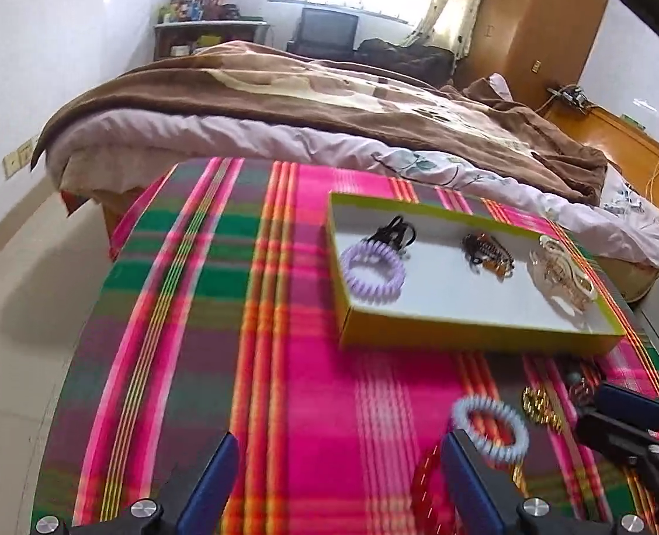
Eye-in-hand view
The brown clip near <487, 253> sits 13.1 inches from the camera.
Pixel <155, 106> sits 24.5 inches from the camera.
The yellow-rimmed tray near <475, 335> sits 8.8 inches from the camera.
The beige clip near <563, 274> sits 12.1 inches from the camera.
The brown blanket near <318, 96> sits 38.4 inches from the camera.
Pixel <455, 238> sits 13.9 inches from the camera.
